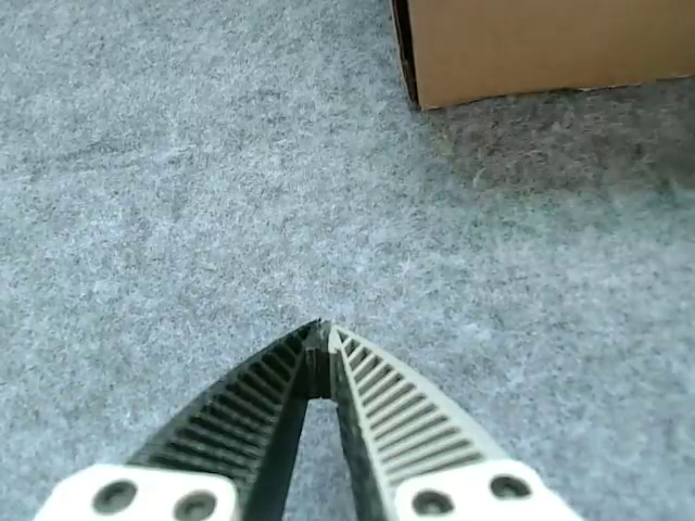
Q1. What is the depth value of the spot at pixel [445, 321]? Round it.
A1. 13 cm.

Q2. How much distance separates the camera from the spot at pixel [124, 24]? Round it.
A2. 18 cm.

Q3. What's the camera depth reading for the spot at pixel [315, 193]? Round it.
A3. 15 cm.

Q4. Between the spot at pixel [21, 272] and the spot at pixel [169, 291], how far is it? Round it.
A4. 5 cm.

Q5. Camera-to-spot at pixel [169, 291] range? Round it.
A5. 15 cm.

Q6. Say which is nearer to the lens: the spot at pixel [21, 272] or the spot at pixel [437, 241].
A6. The spot at pixel [437, 241].

